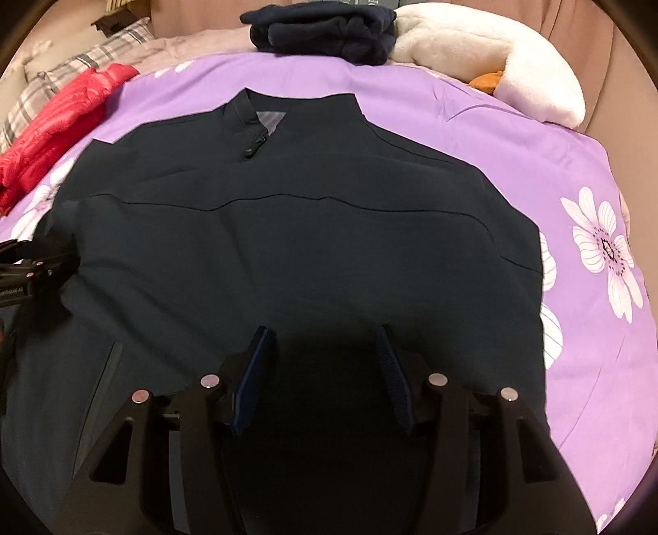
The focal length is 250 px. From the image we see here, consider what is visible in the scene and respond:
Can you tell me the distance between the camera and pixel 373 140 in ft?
0.749

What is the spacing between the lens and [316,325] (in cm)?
12.2

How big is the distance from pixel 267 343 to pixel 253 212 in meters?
0.089

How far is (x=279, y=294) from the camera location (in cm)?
13.0

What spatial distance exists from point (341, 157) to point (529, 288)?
0.161 meters

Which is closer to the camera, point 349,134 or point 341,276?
point 341,276

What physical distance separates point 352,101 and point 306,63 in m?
0.164

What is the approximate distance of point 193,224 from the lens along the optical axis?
0.163 m

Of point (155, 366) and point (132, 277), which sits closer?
point (155, 366)

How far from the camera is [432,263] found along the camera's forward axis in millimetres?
129

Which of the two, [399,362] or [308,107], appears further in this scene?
[308,107]

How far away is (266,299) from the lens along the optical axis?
13.0 centimetres

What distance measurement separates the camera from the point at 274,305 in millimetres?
128

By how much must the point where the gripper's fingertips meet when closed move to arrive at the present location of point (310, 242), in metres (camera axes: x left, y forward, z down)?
(0.010, 0.014, -0.051)

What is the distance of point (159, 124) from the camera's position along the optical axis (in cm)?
26.3

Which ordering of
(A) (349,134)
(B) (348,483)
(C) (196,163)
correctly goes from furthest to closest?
(A) (349,134)
(C) (196,163)
(B) (348,483)

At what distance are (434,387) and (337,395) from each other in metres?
0.051

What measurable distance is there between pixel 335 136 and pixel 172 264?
189 millimetres

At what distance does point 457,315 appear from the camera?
0.117 metres

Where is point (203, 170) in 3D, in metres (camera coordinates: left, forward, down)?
(0.109, 0.196, -0.088)

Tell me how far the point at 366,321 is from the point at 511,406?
7.9 centimetres

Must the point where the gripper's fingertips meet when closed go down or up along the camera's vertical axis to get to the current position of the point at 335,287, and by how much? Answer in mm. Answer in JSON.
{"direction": "up", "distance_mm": 27}

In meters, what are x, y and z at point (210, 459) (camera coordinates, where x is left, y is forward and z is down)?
(0.028, 0.043, 0.045)

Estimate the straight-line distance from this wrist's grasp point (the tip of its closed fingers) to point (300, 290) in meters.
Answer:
0.029

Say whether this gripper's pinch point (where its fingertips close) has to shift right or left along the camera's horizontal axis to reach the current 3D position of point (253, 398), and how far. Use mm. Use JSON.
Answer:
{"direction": "left", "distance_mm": 27}

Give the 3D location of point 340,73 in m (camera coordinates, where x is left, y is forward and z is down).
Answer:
(-0.024, 0.320, -0.314)

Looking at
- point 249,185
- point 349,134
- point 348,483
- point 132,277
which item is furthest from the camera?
point 349,134
